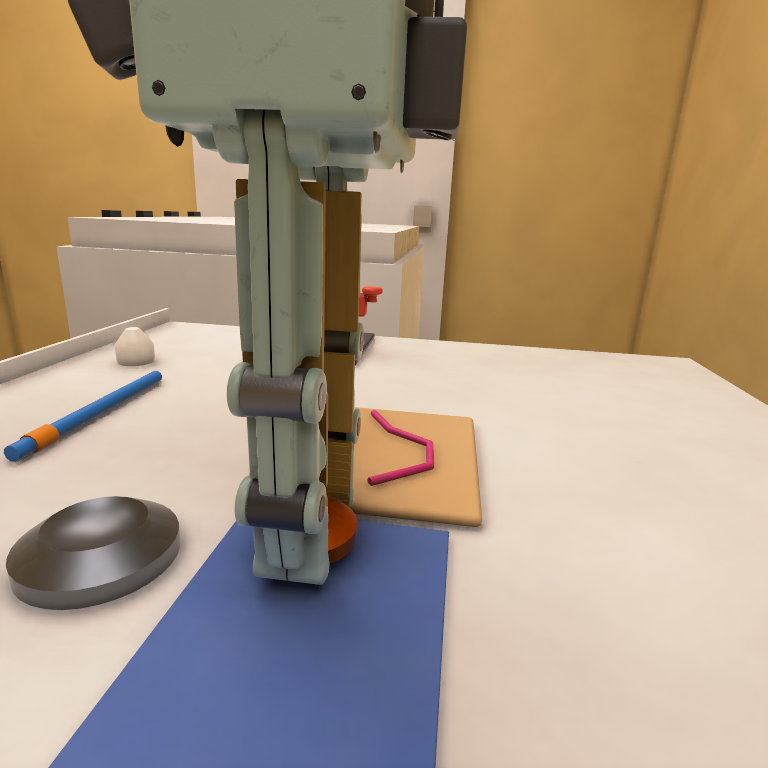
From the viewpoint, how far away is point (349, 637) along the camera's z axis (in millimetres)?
215

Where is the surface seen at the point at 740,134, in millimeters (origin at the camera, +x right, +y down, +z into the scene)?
(1039, -727, 1500)

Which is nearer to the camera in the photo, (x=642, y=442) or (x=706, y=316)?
(x=642, y=442)

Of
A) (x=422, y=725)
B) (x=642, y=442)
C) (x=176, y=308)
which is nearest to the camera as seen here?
(x=422, y=725)

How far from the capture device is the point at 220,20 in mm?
150

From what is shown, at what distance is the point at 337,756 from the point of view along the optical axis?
0.168 meters

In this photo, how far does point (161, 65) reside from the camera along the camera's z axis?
0.510 ft

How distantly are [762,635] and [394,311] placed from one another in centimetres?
86.7

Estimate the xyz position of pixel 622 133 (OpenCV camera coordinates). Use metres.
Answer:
(0.913, -0.959, 1.971)

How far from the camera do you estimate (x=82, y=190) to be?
231.3 centimetres

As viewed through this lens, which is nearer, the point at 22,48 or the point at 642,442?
the point at 642,442

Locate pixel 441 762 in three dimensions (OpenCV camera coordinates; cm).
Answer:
(1.9, 12.5, 17.0)

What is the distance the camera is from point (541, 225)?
2109 mm

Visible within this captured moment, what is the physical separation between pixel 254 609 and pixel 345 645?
4.5 cm

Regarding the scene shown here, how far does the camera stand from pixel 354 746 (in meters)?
0.171

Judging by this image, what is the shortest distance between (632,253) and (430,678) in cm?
223.9

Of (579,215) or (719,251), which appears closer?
(719,251)

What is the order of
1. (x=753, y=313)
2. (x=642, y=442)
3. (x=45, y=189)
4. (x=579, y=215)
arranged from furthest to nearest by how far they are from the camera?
(x=45, y=189) > (x=579, y=215) > (x=753, y=313) > (x=642, y=442)

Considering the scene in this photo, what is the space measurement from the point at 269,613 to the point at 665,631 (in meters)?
0.176

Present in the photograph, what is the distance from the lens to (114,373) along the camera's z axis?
54.0 centimetres

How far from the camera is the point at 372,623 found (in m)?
0.223

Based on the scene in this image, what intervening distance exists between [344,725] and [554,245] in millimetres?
2188

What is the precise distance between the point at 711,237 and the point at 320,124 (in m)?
1.840
